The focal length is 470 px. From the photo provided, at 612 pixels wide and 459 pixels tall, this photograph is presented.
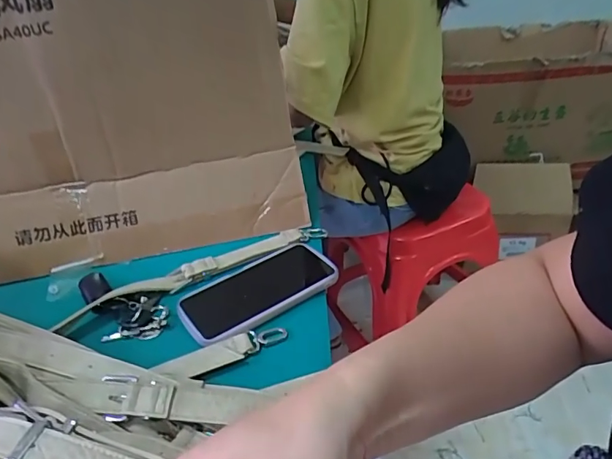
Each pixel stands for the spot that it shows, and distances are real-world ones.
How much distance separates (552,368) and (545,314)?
0.037 meters

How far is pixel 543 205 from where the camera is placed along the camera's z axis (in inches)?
55.54

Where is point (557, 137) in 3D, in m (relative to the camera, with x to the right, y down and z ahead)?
(0.725, -0.265, 1.362)

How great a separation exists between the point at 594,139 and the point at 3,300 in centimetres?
149.3

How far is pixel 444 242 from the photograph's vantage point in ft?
3.415

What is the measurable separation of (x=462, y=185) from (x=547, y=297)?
2.554 feet

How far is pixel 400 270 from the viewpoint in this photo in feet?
3.432

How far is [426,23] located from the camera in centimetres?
75.2

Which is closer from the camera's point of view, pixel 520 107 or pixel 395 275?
pixel 395 275

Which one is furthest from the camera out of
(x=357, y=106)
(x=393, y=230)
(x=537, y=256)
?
(x=393, y=230)

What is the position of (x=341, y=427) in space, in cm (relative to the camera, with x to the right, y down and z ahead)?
(1.6, 8.7, 20.8)

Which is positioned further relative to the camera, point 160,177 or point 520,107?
point 520,107

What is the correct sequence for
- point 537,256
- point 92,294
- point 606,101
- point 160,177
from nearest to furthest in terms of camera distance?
point 537,256
point 92,294
point 160,177
point 606,101

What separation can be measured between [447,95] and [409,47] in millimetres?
640

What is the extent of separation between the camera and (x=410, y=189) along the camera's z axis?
3.178ft

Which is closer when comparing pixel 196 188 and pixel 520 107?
pixel 196 188

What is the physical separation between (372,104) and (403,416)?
0.684 meters

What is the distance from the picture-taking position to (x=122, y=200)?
60.7 centimetres

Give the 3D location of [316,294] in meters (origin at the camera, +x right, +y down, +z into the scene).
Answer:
(0.012, 0.071, 0.514)

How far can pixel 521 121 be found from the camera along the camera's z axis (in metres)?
1.340

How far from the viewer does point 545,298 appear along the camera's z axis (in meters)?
0.306

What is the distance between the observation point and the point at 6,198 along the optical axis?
0.589 meters

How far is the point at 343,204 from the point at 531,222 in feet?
2.456
